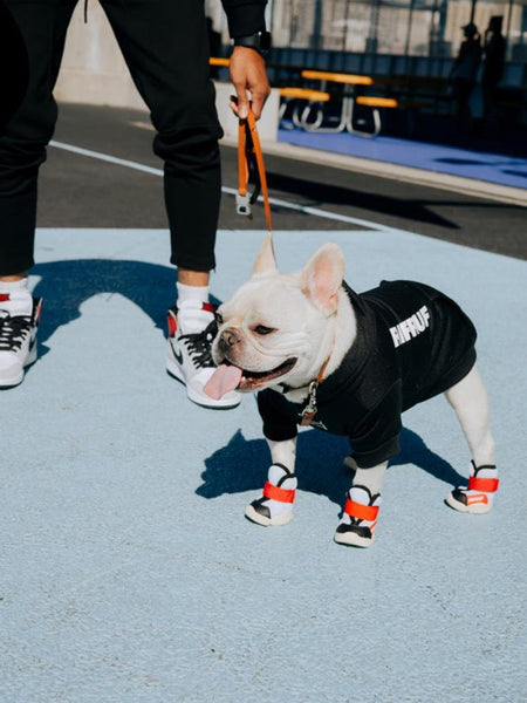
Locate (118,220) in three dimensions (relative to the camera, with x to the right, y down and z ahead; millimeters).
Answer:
(-988, -892, 7230)

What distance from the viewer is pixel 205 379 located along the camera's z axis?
11.6 ft

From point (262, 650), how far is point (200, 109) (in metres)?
2.11

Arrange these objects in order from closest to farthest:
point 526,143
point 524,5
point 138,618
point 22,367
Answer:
1. point 138,618
2. point 22,367
3. point 526,143
4. point 524,5

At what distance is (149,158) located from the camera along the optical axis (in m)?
11.5

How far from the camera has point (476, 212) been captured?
8.88m

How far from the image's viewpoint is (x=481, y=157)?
14180 millimetres

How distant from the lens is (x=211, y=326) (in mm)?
3738

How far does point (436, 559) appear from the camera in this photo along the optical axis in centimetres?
251

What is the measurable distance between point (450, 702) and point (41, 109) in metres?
2.43

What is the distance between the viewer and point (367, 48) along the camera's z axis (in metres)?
28.9

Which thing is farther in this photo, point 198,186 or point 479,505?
point 198,186

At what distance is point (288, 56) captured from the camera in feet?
97.6

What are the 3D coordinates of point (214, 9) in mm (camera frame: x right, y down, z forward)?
(-1172, -8233, 25531)

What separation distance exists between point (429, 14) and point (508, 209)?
770 inches

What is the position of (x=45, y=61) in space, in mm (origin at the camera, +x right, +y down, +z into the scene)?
(-724, -960, 3508)

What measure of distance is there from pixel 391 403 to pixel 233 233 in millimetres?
4704

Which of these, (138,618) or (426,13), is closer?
(138,618)

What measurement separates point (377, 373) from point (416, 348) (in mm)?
204

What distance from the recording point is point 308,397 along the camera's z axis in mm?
2400

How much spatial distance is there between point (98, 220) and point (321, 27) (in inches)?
933

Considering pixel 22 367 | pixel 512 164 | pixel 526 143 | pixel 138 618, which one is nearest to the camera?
pixel 138 618
